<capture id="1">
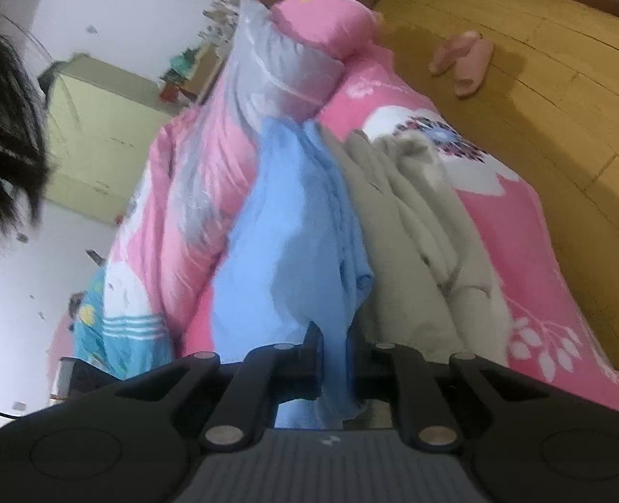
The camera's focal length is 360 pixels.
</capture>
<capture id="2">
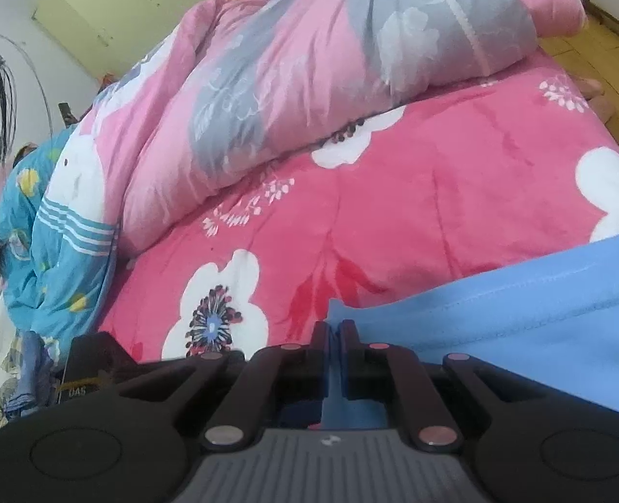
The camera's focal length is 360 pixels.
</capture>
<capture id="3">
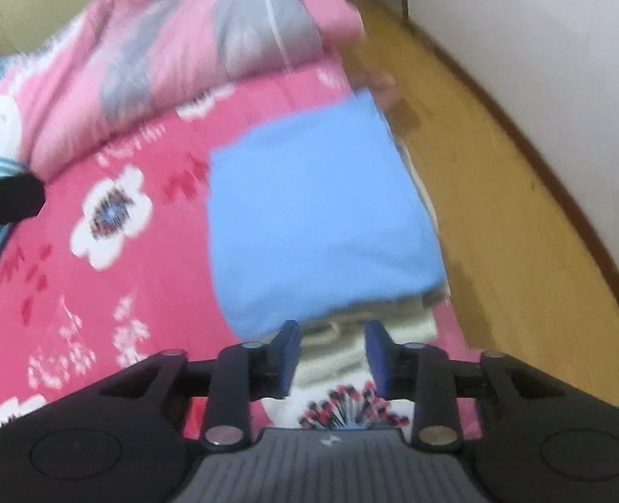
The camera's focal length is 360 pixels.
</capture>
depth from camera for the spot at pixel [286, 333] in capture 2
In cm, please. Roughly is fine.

40 centimeters

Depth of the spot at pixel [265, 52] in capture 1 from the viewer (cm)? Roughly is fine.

64 centimeters

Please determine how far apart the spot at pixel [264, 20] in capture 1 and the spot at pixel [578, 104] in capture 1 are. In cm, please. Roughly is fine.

77 centimeters

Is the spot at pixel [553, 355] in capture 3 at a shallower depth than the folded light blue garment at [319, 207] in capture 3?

No

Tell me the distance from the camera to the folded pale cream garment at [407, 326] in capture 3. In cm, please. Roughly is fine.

39 centimeters

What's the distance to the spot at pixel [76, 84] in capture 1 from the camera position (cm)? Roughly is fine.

161 centimeters

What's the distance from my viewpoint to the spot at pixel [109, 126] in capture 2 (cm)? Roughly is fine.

70 centimeters

